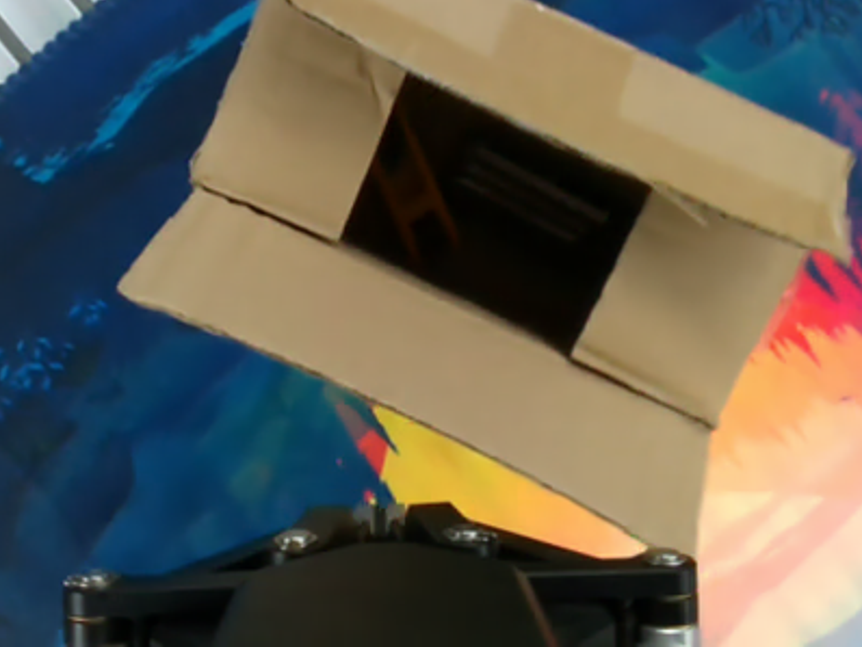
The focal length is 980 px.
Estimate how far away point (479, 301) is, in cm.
46.5
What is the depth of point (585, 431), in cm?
32.2
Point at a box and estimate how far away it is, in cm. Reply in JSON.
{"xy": [501, 221], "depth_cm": 46.4}
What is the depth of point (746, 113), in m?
0.332
